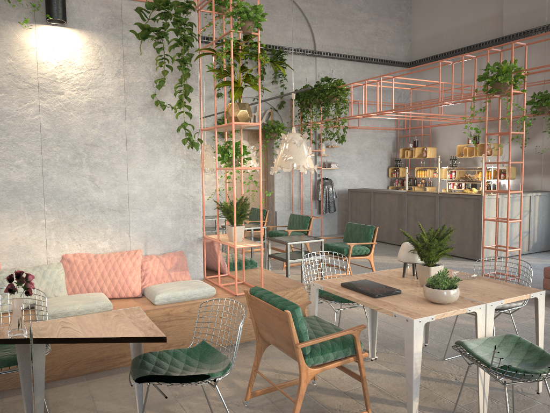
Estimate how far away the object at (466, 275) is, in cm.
413.4
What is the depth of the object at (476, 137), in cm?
1114.9
